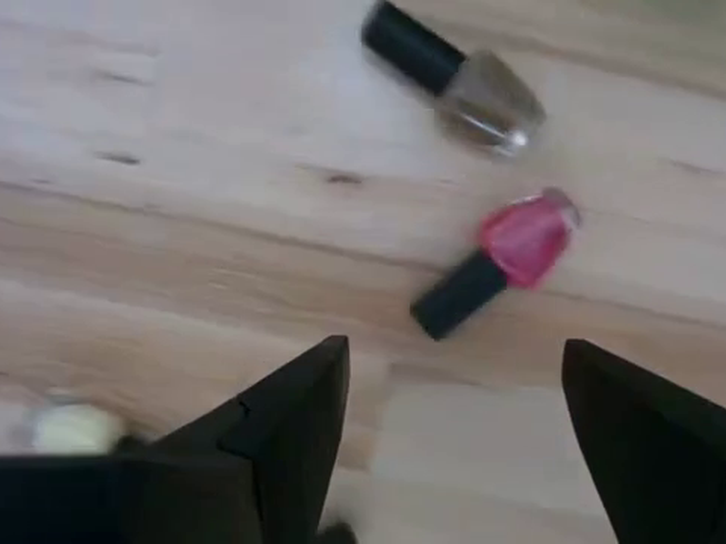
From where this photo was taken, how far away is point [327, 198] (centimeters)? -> It's roughly 16.7 cm from the lens.
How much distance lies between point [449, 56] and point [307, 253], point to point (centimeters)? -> ~7.7 cm
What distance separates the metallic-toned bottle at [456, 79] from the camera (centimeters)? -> Around 14.6 cm.
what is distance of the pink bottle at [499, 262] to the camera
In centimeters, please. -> Approximately 14.9 cm.
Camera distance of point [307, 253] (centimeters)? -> It's about 17.0 cm away.
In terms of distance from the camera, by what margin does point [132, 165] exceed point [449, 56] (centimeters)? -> I'd say 2.9 cm.
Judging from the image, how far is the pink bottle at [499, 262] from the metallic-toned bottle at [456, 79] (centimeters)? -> Just about 5.7 cm.
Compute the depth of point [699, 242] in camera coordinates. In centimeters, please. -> Depth: 15.4 cm.
